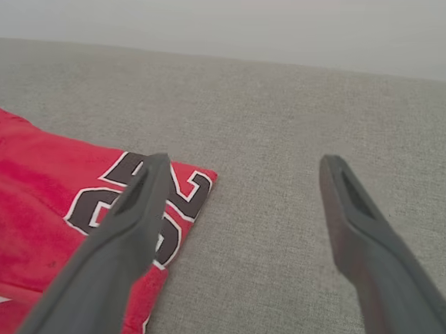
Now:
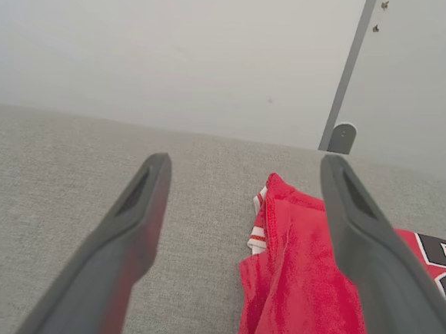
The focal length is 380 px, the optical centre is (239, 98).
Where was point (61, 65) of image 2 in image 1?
[237, 20]
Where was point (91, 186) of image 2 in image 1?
[306, 118]
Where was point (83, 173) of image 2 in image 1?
[295, 107]
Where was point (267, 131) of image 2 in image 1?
[443, 75]
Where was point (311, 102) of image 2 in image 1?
out of view
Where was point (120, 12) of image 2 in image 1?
out of view
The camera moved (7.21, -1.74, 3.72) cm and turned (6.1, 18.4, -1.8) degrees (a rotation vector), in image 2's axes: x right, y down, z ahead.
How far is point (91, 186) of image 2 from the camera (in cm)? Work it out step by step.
Same point in image 1: (306, 118)
Lens distortion: small
Without the rotation = (306, 118) rotated by (-6.1, -18.4, 1.8) degrees = (182, 159)
Shift in x = 182 - 91 = 91 px
Pixels from centre = 182 - 239 = -57 px
Depth = (focal length · move right - pixels from centre · move ahead) / shift = (380 · 7.21 - (-57) · 3.72) / 91 = (2739.8 - (-212.04)) / 91 = 2951.84 / 91 = 32.4 cm
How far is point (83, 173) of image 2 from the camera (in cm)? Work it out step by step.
Same point in image 1: (295, 107)
Lens distortion: small
Without the rotation = (295, 107) rotated by (-6.1, -18.4, 1.8) degrees = (171, 148)
Shift in x = 171 - 83 = 88 px
Pixels from centre = 171 - 239 = -68 px
Depth = (focal length · move right - pixels from centre · move ahead) / shift = (380 · 7.21 - (-68) · 3.72) / 88 = (2739.8 - (-252.96)) / 88 = 2992.76 / 88 = 34.0 cm
